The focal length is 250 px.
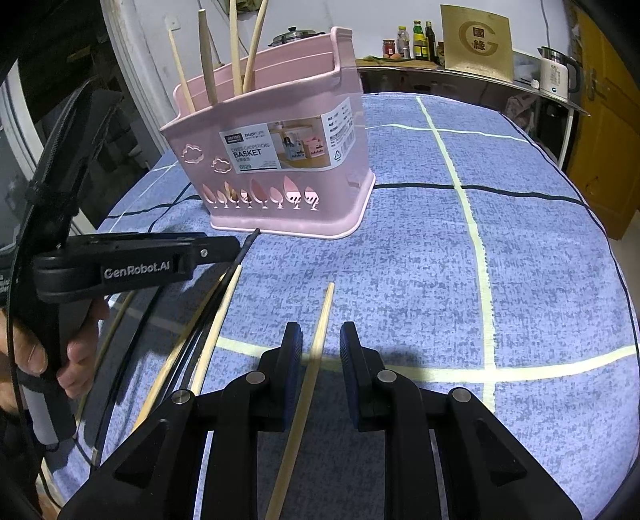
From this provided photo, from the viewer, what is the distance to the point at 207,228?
0.721 ft

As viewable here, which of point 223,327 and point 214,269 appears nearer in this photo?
point 223,327

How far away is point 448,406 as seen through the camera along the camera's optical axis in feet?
0.208

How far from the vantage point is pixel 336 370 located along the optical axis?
0.378 feet

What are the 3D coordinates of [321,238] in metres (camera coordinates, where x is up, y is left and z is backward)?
(0.021, -0.002, -0.175)

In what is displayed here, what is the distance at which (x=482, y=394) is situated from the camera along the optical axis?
0.088 meters

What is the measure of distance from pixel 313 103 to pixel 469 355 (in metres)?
0.150

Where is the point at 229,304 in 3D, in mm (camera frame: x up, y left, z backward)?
(-24, 59, -156)

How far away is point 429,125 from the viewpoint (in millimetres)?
277

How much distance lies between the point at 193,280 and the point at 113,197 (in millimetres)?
3618

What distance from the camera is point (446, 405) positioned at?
6.4cm

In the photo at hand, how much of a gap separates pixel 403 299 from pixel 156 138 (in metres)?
1.387

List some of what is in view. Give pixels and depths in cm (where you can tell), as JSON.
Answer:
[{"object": "wooden chopstick", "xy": [326, 303], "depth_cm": 14.0}, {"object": "gold box", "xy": [475, 43]}, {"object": "black chopstick", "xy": [248, 239], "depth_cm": 19.0}, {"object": "pink utensil basket", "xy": [279, 159], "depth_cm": 13.9}, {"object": "kettle", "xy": [556, 72]}]

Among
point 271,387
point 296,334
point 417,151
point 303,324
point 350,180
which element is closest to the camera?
point 271,387

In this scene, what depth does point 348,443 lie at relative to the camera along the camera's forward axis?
91 millimetres

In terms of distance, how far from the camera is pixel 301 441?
96 mm

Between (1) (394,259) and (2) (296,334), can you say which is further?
(1) (394,259)

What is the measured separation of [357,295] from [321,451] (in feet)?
0.286
